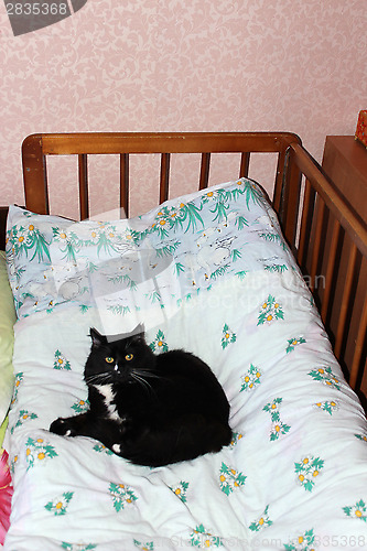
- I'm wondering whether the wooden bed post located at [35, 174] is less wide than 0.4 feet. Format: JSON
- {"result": true}
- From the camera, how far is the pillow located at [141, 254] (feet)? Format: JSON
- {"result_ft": 6.5}
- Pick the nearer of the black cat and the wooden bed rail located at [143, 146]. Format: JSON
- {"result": "black cat"}
